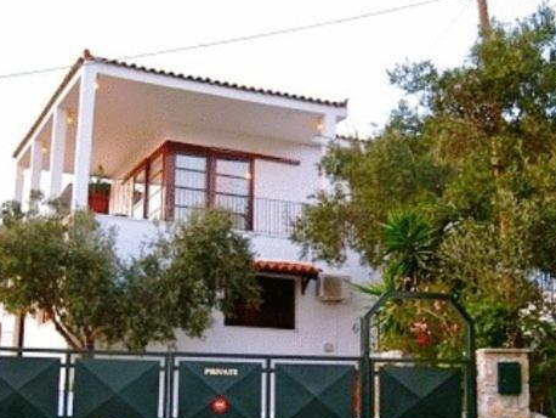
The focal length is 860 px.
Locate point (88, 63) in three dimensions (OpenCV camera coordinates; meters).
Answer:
(-3.69, -2.82, 16.78)

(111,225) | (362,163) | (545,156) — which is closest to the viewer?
(545,156)

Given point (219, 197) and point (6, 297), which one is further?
point (219, 197)

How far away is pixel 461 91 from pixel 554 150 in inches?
63.6

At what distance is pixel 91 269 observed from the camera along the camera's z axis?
48.6 ft

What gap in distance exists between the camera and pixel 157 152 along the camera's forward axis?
20.2 meters

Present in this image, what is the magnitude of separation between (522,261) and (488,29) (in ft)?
11.6

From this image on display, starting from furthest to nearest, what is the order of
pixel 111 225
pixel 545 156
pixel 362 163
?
1. pixel 111 225
2. pixel 362 163
3. pixel 545 156

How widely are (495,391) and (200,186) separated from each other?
11.7 meters

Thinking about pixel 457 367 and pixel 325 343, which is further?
pixel 325 343

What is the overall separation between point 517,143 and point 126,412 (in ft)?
16.5

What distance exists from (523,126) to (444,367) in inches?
113

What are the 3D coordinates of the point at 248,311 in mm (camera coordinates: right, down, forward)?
(-639, 2202, 18410)

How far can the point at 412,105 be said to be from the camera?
1188cm

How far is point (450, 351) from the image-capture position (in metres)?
10.8

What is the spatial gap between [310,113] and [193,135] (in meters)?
2.81

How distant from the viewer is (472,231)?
9.51 m

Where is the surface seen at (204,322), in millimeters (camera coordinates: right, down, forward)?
(-1328, 2051, 15479)

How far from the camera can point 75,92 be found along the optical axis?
58.7ft

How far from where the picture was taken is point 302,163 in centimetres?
2113

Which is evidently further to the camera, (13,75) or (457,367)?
(13,75)

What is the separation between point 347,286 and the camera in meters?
18.9

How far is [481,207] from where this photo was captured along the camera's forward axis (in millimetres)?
10592
